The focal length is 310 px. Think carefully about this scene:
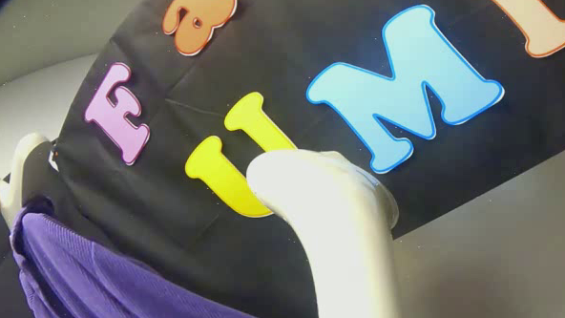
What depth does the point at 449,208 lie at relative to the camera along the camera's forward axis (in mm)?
650

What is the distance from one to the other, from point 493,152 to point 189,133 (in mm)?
773

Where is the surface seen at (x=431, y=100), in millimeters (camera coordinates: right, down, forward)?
(302, -155, 603)

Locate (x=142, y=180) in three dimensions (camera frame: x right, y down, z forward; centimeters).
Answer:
(-46.8, 5.5, 96.7)

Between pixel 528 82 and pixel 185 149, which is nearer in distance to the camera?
pixel 528 82

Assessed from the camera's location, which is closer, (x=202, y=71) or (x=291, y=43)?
(x=291, y=43)

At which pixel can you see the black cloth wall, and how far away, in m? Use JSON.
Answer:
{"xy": [345, 41], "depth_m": 0.646}

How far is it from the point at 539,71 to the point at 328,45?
46.3 cm

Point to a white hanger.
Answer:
[15,180]

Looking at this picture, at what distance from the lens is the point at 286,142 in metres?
0.766

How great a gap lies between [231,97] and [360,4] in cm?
39.6

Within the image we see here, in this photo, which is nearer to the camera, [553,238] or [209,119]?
[553,238]

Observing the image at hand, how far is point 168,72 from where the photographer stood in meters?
0.836

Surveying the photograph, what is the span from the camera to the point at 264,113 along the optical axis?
2.518 ft

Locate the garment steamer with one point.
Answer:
(354, 289)

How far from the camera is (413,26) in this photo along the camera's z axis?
575 mm

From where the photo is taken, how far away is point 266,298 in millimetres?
903

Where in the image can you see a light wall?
(39, 41)

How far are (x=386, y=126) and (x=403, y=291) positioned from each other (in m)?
0.453

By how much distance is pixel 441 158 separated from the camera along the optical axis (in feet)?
2.059

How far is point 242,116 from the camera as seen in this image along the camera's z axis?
0.790 metres
